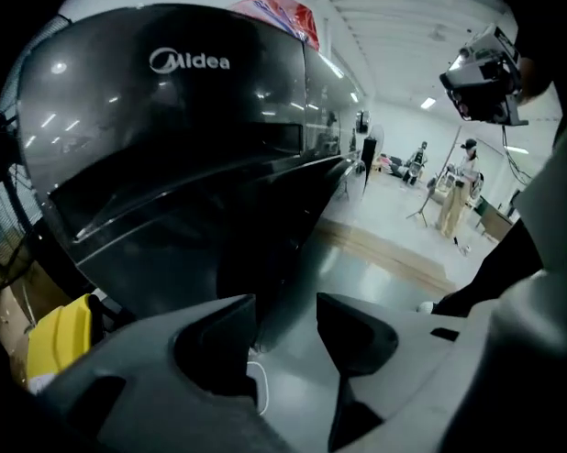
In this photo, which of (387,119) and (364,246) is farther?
(387,119)

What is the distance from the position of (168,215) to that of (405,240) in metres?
1.961

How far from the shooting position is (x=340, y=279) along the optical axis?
2.753ft

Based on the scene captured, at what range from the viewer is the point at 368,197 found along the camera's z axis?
7.095 ft

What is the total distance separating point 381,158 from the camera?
3.253 meters

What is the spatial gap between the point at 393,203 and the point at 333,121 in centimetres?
261.1

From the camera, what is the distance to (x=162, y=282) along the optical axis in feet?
0.300

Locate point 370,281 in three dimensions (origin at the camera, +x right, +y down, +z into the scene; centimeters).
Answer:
(58.4, 36.9, 80.6)

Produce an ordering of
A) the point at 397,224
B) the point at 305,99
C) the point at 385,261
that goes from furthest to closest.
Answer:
the point at 397,224
the point at 385,261
the point at 305,99

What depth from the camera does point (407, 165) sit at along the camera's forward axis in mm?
3013

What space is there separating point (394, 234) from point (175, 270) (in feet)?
6.443

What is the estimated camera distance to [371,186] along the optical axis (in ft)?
8.340

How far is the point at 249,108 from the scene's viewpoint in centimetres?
8.7

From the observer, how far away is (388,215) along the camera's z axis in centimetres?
174.6

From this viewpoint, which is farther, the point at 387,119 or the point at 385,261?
the point at 387,119

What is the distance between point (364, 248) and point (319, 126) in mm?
1296

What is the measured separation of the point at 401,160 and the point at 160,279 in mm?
5089

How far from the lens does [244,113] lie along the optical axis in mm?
87

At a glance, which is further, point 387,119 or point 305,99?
point 387,119

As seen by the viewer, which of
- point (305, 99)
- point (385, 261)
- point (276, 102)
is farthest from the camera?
point (385, 261)

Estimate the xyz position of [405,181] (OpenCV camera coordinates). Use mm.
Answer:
(3352, -1257, 2954)

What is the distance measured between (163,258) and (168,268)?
0.011m

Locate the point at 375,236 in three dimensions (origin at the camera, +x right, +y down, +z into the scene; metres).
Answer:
(1.003, 0.104, 1.340)
